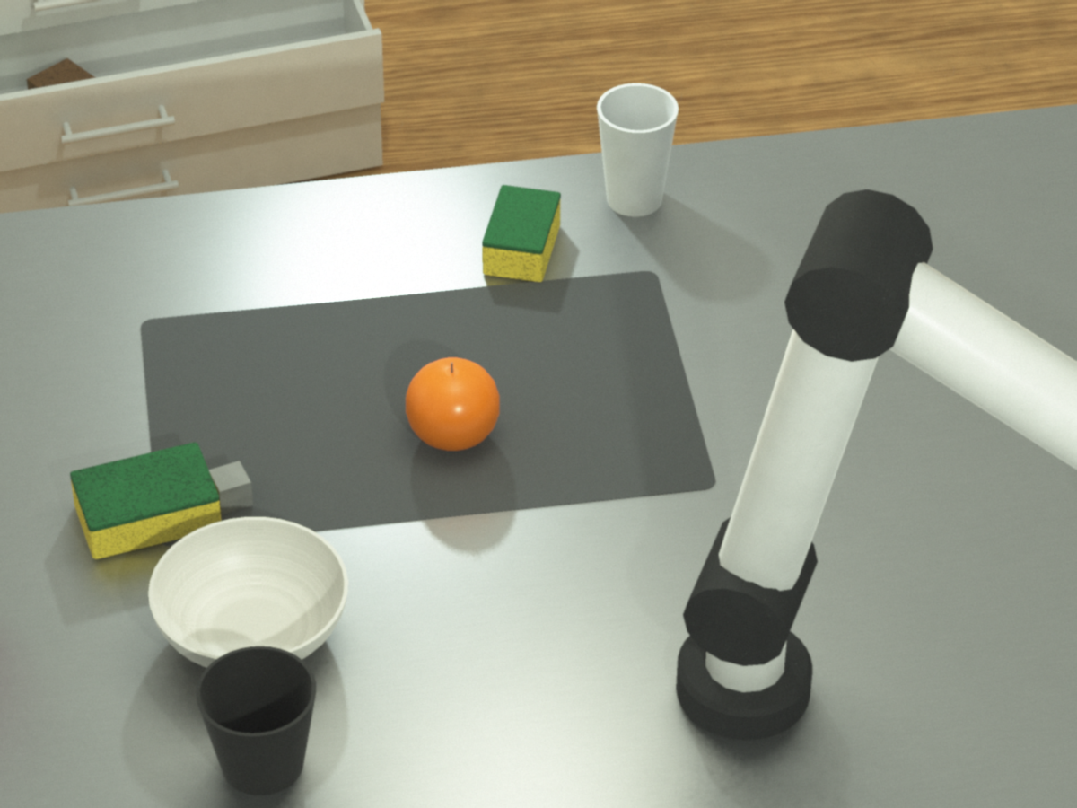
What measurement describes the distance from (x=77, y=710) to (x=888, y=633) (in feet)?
2.127

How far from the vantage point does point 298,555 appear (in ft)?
7.893

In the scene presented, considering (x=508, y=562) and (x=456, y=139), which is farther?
(x=456, y=139)

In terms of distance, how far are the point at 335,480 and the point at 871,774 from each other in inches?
21.03

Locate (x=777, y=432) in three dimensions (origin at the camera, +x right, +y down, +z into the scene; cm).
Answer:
(17.0, 2.0, 210.3)

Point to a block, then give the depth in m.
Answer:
[232,487], 2.462 m

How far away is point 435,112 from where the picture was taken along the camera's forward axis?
156.54 inches

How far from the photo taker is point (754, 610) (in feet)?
7.235

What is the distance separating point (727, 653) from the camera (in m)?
2.247

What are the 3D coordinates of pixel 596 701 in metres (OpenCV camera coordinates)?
(0.046, 0.234, 2.329)

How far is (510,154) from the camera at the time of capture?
153.93 inches

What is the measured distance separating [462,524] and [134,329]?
15.17 inches

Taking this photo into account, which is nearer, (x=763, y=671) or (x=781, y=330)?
(x=763, y=671)

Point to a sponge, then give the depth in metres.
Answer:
(144, 499), 2.436 metres

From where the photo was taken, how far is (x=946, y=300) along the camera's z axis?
6.556 ft

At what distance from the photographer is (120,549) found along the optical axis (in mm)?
2439

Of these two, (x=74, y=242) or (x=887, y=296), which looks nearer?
(x=887, y=296)

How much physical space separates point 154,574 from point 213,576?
0.063m

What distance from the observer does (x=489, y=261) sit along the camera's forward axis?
8.831 ft
